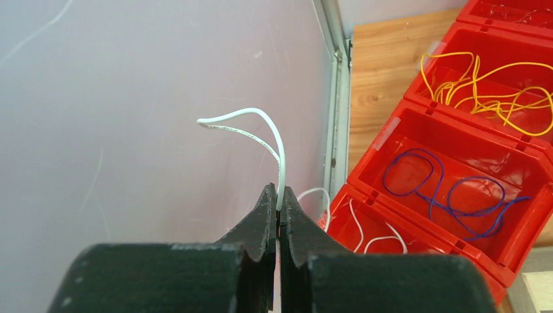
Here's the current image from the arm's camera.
(1) Estimate depth: point x=17, y=105. Use centimeters.
Solution: 9.3 cm
(2) which one is more distant point x=482, y=23 or point x=355, y=64
Solution: point x=355, y=64
(3) From the camera, how far is point x=495, y=108, in centimeters?
Solution: 35.3 cm
(4) Camera distance of the red plastic bin at pixel x=375, y=162, in centimeters?
Solution: 33.7 cm
(5) I want to know how far point x=355, y=64 is from the red plastic bin at pixel x=375, y=162. Use centimeters.
Solution: 20.4 cm
(6) Of point x=75, y=191 and point x=523, y=137, which one is farther from the camera?
Solution: point x=523, y=137
(7) If I'm looking through this camera, how far away is point x=41, y=132, in centimeters?
Solution: 9.9 cm
(8) Between point x=482, y=23 and point x=75, y=191, how far is it, in centimeters?
Solution: 41.7 cm
